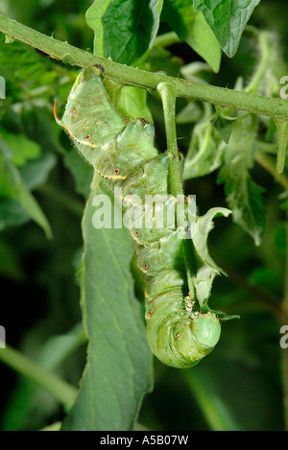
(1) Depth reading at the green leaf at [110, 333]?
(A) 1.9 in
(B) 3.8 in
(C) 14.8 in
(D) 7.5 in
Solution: (D) 7.5 in
